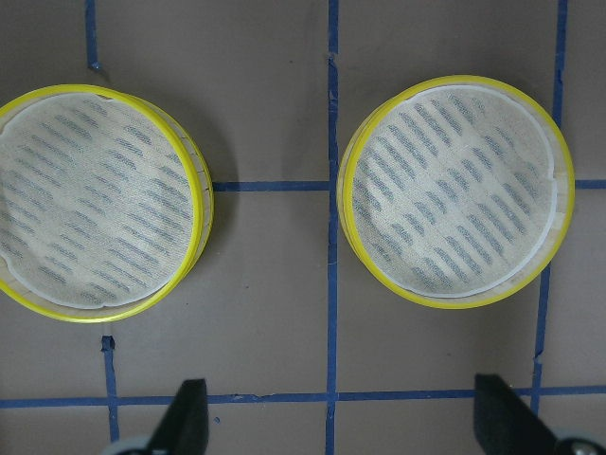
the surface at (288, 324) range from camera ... 48.7 cm
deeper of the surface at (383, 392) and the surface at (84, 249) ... the surface at (383, 392)
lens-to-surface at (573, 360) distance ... 50.5 cm
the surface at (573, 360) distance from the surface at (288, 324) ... 33.1 cm
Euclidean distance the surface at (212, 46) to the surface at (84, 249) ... 24.0 cm
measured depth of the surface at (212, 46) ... 44.5 cm
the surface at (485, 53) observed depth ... 45.7 cm
